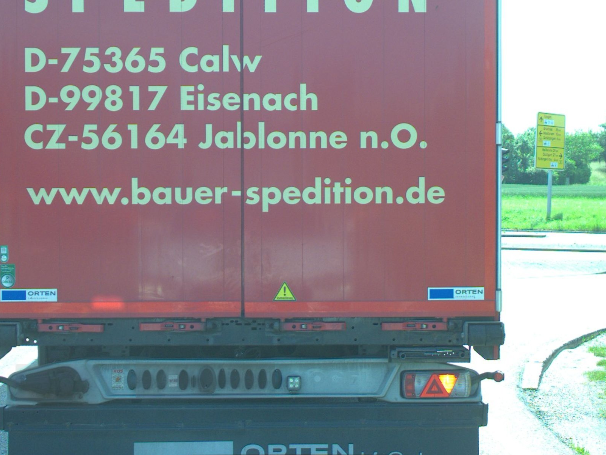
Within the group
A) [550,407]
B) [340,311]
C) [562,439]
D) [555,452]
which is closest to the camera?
[340,311]

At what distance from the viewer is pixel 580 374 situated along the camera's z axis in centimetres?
1189

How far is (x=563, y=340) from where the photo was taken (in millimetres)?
14376

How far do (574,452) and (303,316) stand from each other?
2603 mm

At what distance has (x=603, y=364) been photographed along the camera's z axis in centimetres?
1249

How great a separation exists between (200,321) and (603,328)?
10678 mm

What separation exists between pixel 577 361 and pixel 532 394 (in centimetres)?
227

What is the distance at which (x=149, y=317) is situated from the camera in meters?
6.31

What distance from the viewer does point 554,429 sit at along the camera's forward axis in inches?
361

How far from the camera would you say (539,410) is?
32.3ft

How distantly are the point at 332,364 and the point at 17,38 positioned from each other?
3.28 metres

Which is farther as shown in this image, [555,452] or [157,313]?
[555,452]

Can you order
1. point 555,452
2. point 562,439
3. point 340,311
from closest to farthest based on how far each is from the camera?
point 340,311, point 555,452, point 562,439

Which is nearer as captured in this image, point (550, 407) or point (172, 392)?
point (172, 392)

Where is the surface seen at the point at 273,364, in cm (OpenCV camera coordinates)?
(-19, 90, 852)

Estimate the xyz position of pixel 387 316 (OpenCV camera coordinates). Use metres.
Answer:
(0.41, 0.43, 6.31)

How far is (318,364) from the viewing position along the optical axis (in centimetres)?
852

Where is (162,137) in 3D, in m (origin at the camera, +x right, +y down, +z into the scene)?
(-0.70, -0.44, 6.41)

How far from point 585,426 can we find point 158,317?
13.6ft

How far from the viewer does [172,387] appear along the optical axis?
6.53 metres

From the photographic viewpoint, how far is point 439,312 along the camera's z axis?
20.8 ft

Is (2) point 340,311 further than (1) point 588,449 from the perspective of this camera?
No

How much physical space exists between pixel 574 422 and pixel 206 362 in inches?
111
